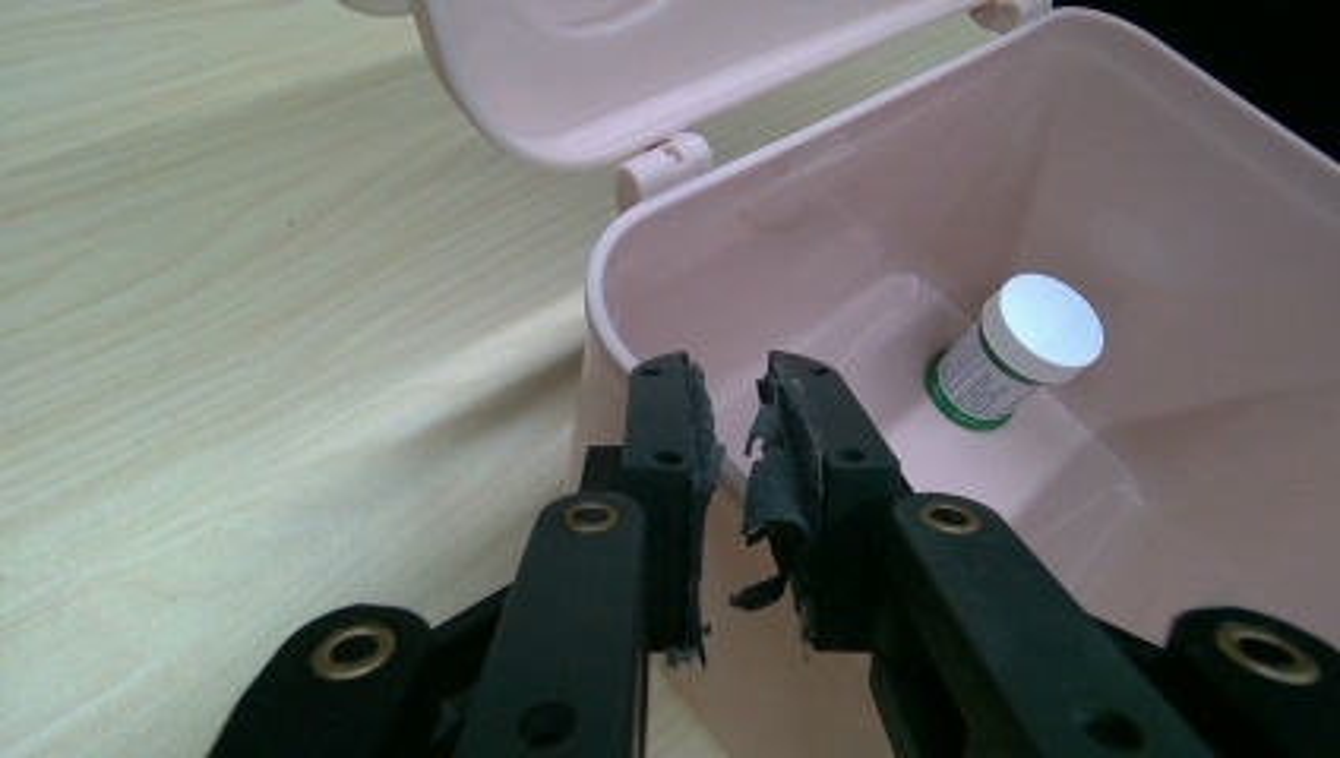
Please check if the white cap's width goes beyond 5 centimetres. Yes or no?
No
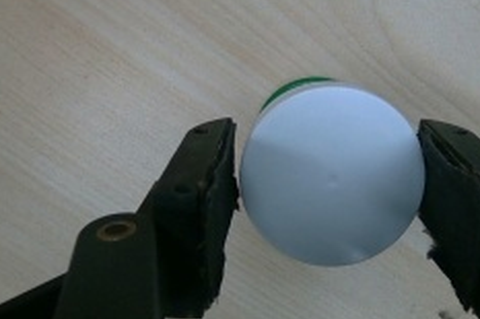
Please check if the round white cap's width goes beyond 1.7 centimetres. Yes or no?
Yes
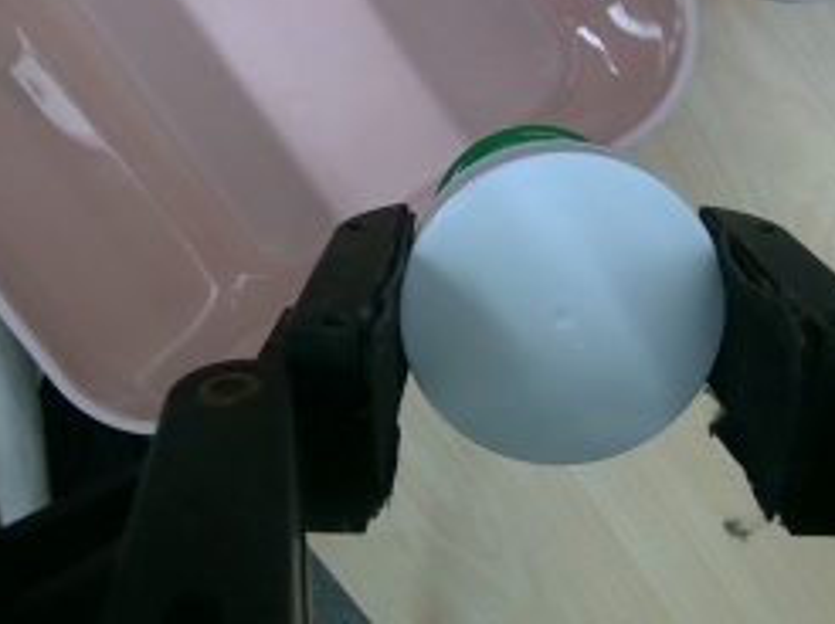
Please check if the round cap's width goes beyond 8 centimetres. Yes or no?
No
